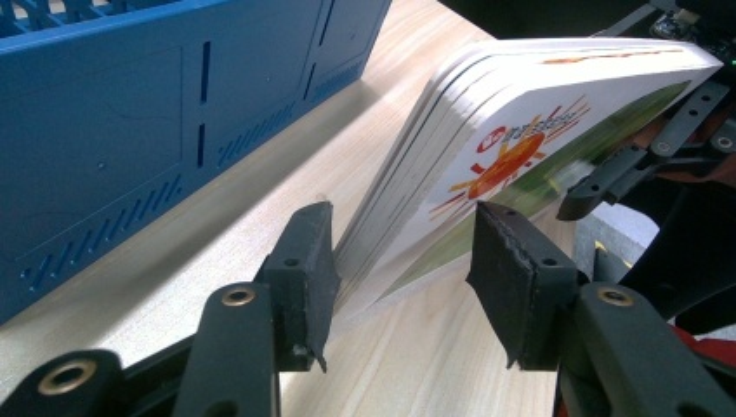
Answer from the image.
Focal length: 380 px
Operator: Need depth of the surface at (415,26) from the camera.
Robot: 403 millimetres
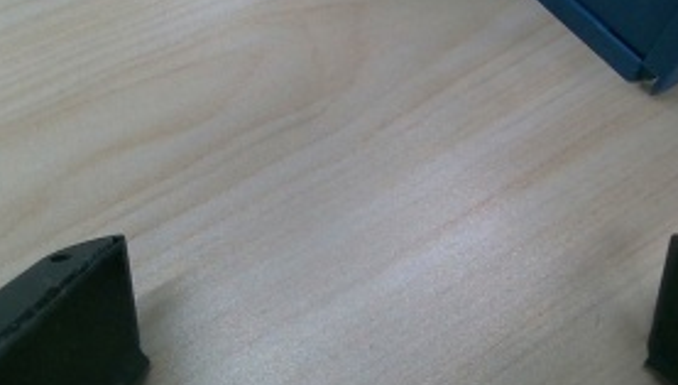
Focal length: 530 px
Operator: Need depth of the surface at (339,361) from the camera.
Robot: 92 millimetres
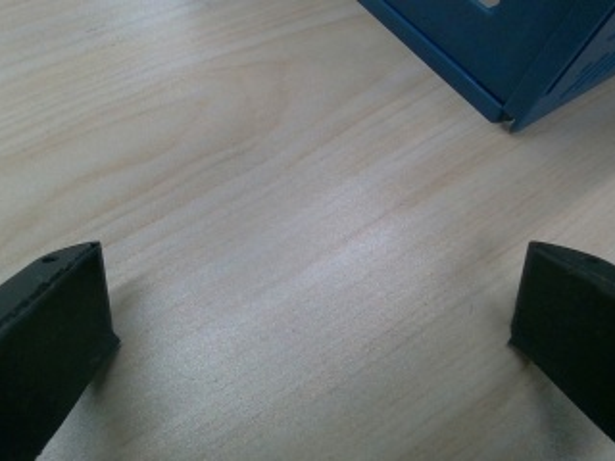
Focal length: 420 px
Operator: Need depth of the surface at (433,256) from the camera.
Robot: 107 millimetres
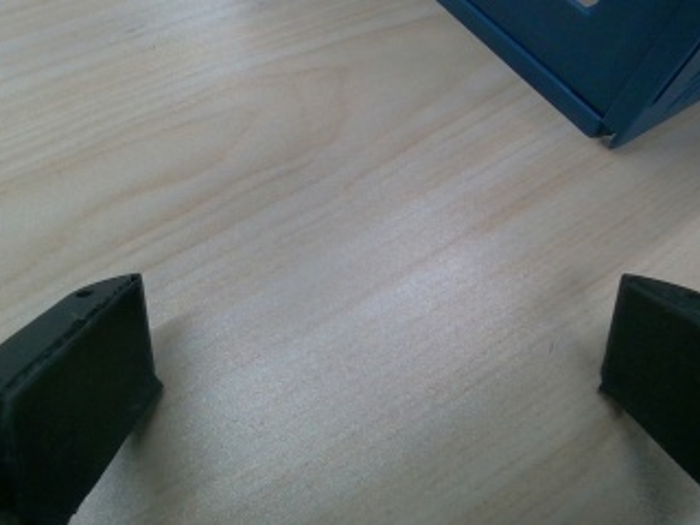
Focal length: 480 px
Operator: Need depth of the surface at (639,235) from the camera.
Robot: 113 millimetres
